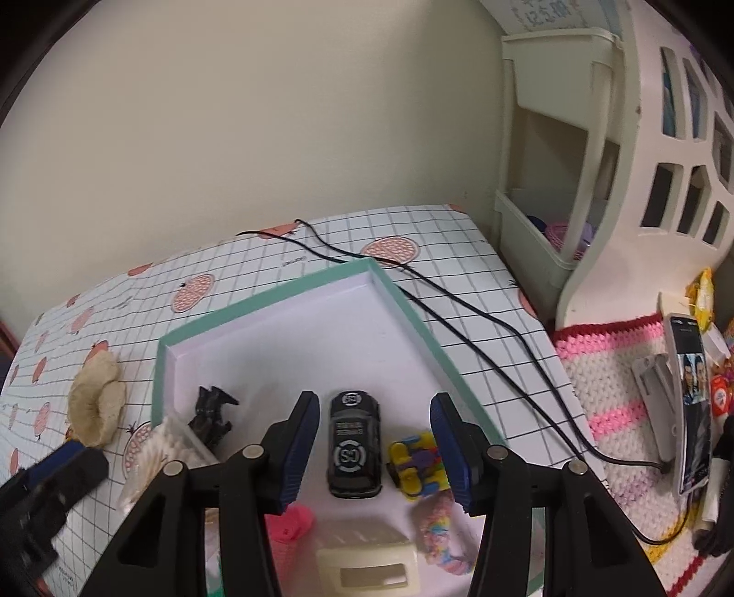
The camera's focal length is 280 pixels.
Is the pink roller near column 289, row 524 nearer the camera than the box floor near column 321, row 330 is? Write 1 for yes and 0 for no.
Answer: 1
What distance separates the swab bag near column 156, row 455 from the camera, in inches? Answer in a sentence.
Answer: The camera sees the swab bag near column 156, row 455 at a depth of 4.5 in.
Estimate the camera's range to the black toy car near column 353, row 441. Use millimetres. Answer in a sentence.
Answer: Seen from the camera, the black toy car near column 353, row 441 lies at a depth of 150 mm.
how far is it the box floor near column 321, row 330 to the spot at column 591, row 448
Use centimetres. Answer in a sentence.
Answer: The distance from the box floor near column 321, row 330 to the spot at column 591, row 448 is 24.4 cm.
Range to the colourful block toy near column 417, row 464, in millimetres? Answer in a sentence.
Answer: From the lens, the colourful block toy near column 417, row 464 is about 135 mm away.
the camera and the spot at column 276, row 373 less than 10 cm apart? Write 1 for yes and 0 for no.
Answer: 0
